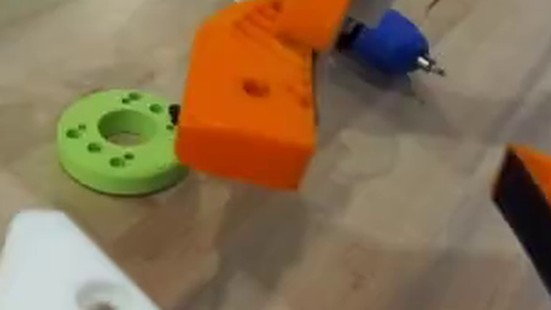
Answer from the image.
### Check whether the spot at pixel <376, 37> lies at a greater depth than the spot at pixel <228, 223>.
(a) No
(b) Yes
(b)

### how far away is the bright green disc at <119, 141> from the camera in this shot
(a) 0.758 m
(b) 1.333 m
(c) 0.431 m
(c)

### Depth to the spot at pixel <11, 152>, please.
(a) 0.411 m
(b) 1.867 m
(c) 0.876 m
(a)

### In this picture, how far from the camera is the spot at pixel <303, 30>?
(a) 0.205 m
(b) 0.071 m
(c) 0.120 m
(a)

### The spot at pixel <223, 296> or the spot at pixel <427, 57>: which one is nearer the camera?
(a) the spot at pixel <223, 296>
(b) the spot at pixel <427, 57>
(a)

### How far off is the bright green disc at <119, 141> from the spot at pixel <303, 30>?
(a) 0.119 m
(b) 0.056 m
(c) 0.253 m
(c)

